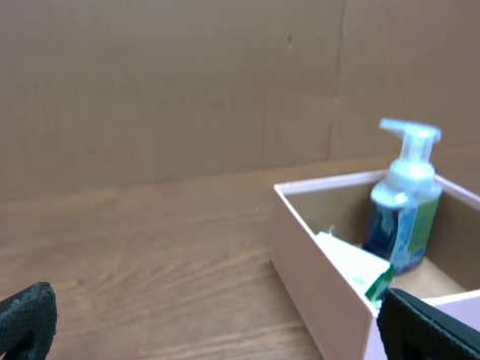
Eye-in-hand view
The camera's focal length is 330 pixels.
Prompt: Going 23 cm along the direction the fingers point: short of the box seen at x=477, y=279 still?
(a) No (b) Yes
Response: (a) No

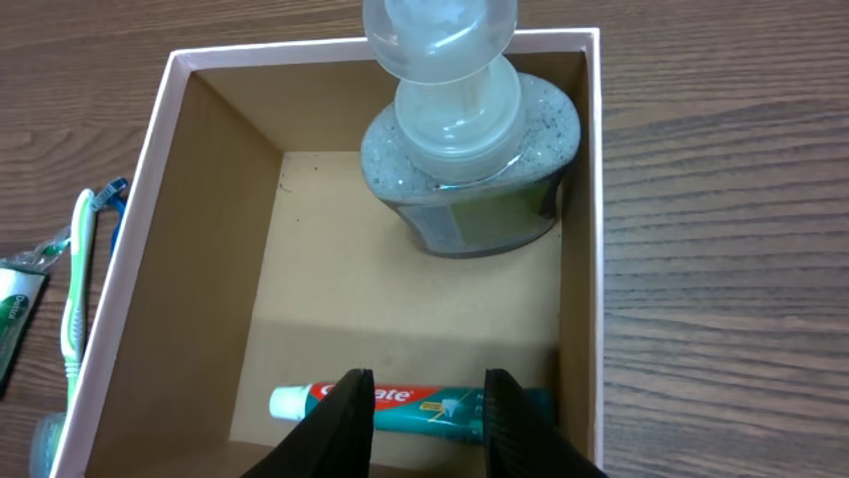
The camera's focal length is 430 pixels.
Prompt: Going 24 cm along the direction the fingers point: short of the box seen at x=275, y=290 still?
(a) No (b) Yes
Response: (a) No

